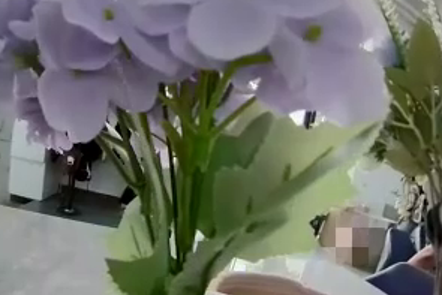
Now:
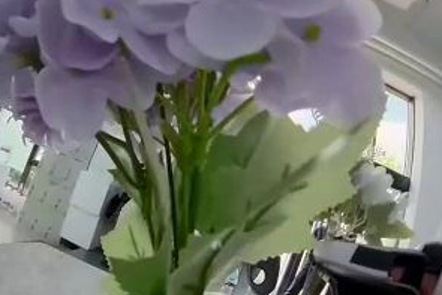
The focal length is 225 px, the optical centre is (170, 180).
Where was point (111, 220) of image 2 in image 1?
[59, 165]
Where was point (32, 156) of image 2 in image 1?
out of view
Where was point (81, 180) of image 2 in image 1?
[17, 128]
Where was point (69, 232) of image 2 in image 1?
[18, 187]
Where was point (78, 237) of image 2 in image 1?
[28, 189]
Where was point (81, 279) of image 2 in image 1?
[9, 226]
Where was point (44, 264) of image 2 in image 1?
out of view
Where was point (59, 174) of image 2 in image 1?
out of view
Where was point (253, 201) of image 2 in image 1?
moved
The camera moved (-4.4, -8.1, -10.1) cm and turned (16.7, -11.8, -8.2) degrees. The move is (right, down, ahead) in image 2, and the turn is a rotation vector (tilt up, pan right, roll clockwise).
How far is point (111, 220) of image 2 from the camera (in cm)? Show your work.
Same point in image 1: (59, 165)
Lens distortion: too large to triangulate
Depth ~ 307.4 cm
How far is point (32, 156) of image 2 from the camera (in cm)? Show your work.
Same point in image 1: out of view, so can't triangulate
Depth ~ 380.2 cm
